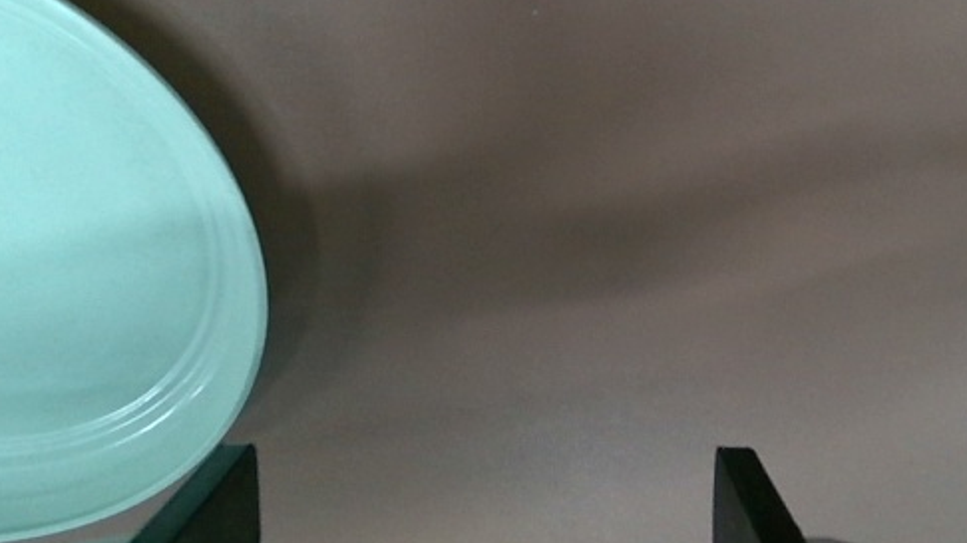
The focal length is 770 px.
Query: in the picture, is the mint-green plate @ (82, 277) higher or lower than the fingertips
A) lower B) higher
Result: B
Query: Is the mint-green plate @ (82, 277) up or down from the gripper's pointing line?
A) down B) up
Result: B
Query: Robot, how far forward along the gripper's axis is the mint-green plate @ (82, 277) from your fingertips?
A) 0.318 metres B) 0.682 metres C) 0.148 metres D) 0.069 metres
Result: D
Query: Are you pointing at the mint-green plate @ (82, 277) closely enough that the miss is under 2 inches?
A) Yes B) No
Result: B
